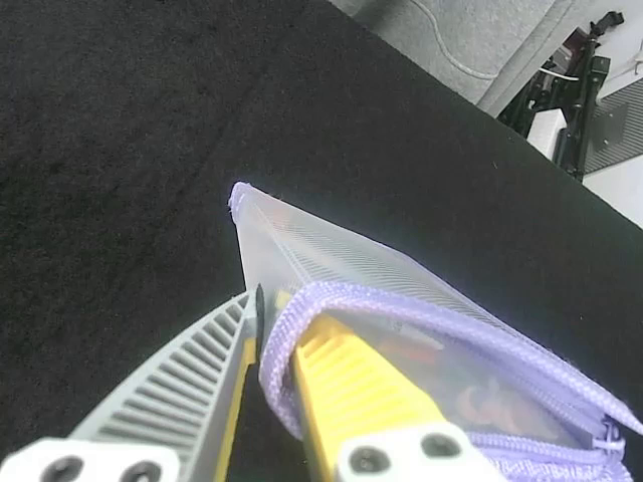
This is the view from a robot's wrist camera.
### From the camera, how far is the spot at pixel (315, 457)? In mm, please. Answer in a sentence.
The camera's distance to the spot at pixel (315, 457) comes out to 89 mm.

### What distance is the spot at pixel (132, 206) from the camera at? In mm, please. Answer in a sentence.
The spot at pixel (132, 206) sits 282 mm from the camera.

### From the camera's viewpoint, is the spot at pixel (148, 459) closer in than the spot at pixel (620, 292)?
yes

